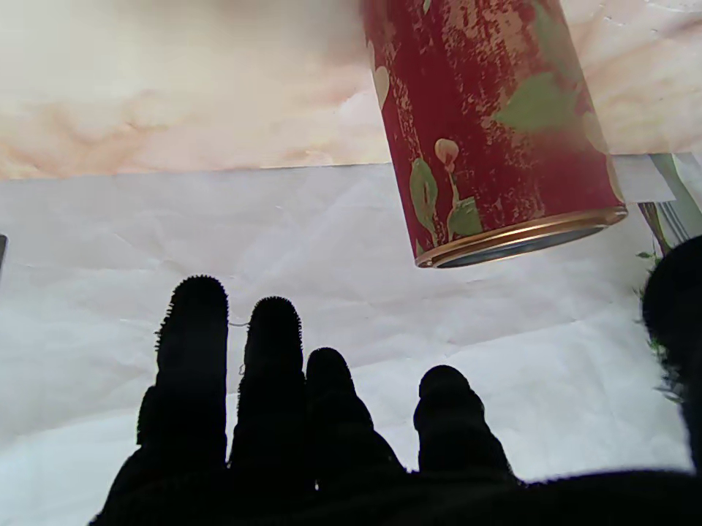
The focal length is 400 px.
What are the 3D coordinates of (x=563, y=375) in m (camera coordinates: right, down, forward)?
(0.269, 0.144, 0.521)

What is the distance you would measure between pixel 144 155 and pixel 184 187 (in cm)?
6.9

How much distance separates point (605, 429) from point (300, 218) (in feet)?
1.518

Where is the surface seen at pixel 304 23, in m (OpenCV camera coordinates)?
(-0.029, -0.146, 0.240)

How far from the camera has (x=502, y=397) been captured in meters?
0.487

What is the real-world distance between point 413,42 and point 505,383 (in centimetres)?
43.3

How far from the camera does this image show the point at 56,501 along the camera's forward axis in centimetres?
29.6

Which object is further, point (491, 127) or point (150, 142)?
point (150, 142)

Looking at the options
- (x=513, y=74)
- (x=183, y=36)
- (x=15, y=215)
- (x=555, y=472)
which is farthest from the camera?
(x=555, y=472)

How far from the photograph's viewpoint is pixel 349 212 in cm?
50.2

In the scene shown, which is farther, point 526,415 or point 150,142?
point 526,415

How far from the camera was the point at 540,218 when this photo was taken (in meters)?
0.148

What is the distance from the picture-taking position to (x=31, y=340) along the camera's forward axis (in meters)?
0.326

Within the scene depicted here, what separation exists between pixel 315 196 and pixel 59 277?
10.74 inches

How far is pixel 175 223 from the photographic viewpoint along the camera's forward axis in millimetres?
403

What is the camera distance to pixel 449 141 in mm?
162

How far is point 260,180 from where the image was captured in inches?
16.79

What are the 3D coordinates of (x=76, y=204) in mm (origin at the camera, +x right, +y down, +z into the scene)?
(-261, -55, 367)

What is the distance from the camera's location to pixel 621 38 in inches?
13.04

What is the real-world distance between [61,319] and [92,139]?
16.1 cm

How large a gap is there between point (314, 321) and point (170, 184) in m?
0.205

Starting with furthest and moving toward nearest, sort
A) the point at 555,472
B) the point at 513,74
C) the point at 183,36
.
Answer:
1. the point at 555,472
2. the point at 183,36
3. the point at 513,74

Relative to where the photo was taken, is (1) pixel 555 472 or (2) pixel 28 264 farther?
(1) pixel 555 472
